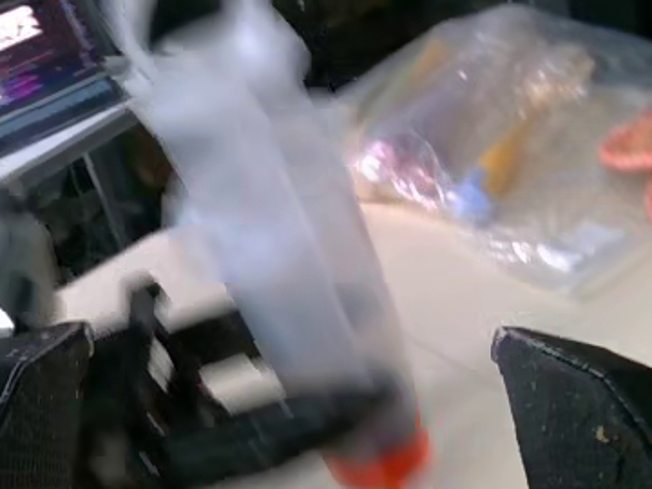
Q1. The spot at pixel column 484, row 26 closer than the spot at pixel column 587, row 372?
A1. Nope

Q2. Using depth, how far is the spot at pixel column 221, row 258 from the spot at pixel column 587, row 372?
A2. Around 12.5 cm

Q3. Can you tell how far the spot at pixel column 584, row 220 is from the camera?
A3. Around 56.9 cm

Q4. Estimate the true distance between the spot at pixel column 484, row 26 and the spot at pixel column 584, row 220.
A4. Around 31.0 cm

Q5. Who's closer to the camera, the spot at pixel column 576, row 466 or the spot at pixel column 221, row 258?
A5. The spot at pixel column 576, row 466

Q6. Distance between the spot at pixel column 602, row 207 and the spot at pixel column 576, row 466 please
A6. Around 52.6 cm

Q7. How far does the camera sit from the spot at pixel column 484, row 104?
A7. Around 71.0 cm

Q8. How far away does the spot at pixel column 602, row 207 sit from the point where this was shot?
A8. Around 57.4 cm

